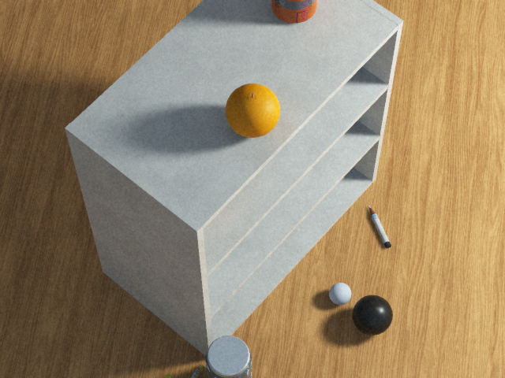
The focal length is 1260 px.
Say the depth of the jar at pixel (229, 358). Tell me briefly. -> About 2.08 m from the camera.
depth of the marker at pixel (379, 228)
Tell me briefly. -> I'd estimate 2.33 m.
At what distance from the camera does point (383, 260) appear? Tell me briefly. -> That's 2.31 m.
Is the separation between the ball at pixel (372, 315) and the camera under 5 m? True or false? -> true
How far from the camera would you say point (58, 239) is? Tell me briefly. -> Looks like 2.33 m.
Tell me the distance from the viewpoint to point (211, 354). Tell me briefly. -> That's 2.08 m.
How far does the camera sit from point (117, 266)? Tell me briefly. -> Point (117, 266) sits about 2.21 m away.
